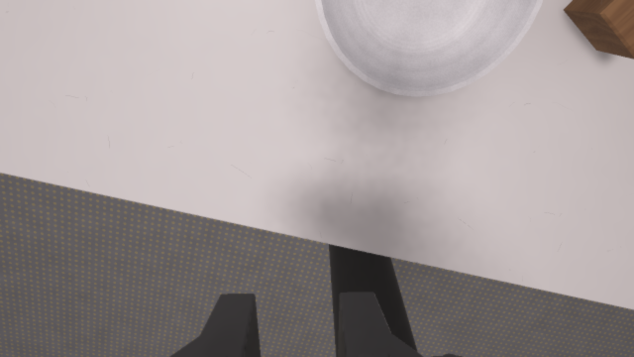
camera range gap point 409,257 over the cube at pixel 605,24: 100 mm.
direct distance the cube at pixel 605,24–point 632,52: 21 mm.
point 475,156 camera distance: 258 mm.
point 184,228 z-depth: 1158 mm.
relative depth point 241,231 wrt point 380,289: 696 mm.
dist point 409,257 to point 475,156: 89 mm.
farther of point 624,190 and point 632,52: Point 624,190.
